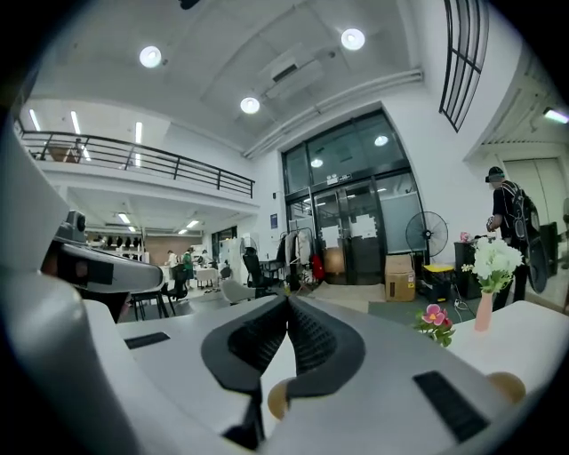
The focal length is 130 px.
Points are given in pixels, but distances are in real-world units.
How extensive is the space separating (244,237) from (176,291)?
2.66 m

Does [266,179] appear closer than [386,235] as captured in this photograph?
No

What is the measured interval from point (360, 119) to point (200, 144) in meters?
5.08

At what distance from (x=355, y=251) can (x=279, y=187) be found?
3.00m

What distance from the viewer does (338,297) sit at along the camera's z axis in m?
2.53

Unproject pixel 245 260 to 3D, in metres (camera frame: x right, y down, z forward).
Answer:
(-0.859, 0.593, 2.604)

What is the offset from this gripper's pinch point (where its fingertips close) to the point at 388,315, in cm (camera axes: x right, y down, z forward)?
(143.4, 115.2, 138.7)

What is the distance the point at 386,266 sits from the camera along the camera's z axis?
7.432ft

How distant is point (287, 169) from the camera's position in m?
4.71

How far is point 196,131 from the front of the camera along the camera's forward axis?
11.102ft

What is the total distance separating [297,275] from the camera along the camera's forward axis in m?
3.46

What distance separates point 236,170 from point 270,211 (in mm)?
2066

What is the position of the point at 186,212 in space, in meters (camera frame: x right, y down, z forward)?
(-3.408, -0.615, 3.847)

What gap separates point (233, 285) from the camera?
4.645 ft

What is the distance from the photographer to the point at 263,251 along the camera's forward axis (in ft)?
15.09

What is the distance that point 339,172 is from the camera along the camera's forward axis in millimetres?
3502

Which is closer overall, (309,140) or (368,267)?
(368,267)

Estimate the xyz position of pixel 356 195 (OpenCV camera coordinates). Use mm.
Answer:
(1700, -917, 3148)

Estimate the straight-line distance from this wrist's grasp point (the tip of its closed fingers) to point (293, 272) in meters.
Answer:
4.33

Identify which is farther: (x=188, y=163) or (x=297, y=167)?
(x=297, y=167)

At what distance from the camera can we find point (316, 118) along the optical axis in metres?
3.48

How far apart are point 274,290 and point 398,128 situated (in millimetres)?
5168

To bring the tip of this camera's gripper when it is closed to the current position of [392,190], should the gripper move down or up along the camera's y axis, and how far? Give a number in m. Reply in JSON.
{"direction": "up", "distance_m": 1.007}

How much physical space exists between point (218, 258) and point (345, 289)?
639.7 centimetres

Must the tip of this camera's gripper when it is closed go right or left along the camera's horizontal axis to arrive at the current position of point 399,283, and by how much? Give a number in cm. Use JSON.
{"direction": "right", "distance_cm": 185.1}
